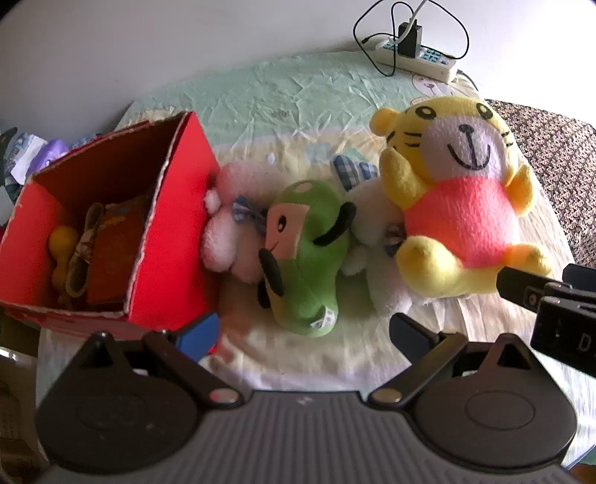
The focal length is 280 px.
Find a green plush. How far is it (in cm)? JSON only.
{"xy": [308, 253], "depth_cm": 19.9}
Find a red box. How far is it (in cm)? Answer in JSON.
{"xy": [156, 238], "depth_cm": 15.9}
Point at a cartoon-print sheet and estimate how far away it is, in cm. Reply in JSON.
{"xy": [282, 100], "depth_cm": 40.6}
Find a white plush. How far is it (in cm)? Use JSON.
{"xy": [376, 260], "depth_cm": 22.1}
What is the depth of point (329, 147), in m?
0.339
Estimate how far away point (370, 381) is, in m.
0.209
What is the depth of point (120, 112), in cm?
53.9
